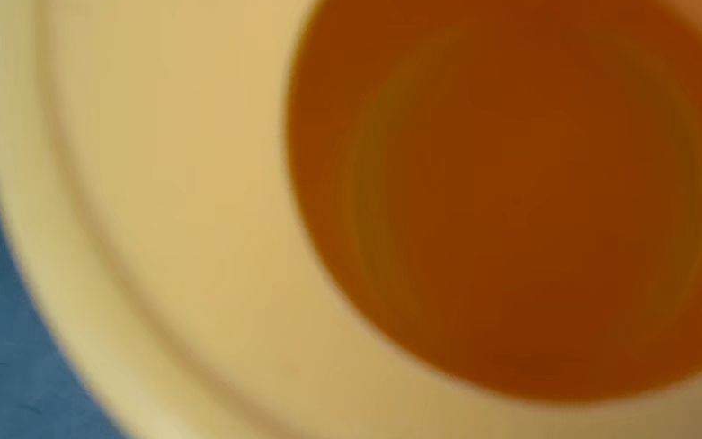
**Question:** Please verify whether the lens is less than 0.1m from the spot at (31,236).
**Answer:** Yep.

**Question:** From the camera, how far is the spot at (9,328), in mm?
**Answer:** 380

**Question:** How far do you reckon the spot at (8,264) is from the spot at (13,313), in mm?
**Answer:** 24

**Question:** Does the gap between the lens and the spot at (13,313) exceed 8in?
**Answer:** Yep.

